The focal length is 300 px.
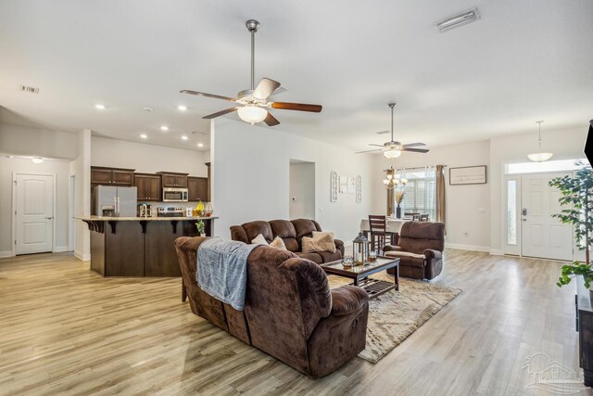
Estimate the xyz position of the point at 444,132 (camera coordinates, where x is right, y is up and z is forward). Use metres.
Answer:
(3.46, 1.54, 6.98)

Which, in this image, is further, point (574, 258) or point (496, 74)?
point (574, 258)

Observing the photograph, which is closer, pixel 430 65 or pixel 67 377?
pixel 67 377

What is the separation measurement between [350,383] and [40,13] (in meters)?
4.03

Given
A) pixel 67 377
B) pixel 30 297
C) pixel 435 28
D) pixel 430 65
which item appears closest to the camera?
pixel 67 377

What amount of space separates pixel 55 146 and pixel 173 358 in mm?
6938

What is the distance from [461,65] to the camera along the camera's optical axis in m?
3.59

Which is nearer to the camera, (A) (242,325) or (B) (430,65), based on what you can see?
(A) (242,325)

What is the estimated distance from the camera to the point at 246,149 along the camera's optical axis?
245 inches

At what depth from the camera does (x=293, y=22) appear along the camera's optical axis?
272cm

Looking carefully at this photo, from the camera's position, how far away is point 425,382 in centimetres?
227

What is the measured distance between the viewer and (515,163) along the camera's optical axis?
288 inches

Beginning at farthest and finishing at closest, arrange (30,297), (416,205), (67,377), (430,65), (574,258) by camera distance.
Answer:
(416,205)
(574,258)
(30,297)
(430,65)
(67,377)

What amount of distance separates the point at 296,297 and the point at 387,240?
22.7ft

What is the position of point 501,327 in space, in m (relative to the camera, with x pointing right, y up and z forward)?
(2.23, -1.41, 3.23)

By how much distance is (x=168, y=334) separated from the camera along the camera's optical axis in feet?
10.1

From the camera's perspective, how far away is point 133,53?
10.9ft

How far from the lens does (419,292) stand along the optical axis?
4406 mm

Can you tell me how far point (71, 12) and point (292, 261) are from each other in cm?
287

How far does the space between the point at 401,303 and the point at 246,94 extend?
3.24 metres

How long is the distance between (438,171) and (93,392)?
8890mm

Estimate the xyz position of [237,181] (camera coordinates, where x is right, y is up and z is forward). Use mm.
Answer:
(-1202, 341, 6090)

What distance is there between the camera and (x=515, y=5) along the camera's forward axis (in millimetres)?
2486
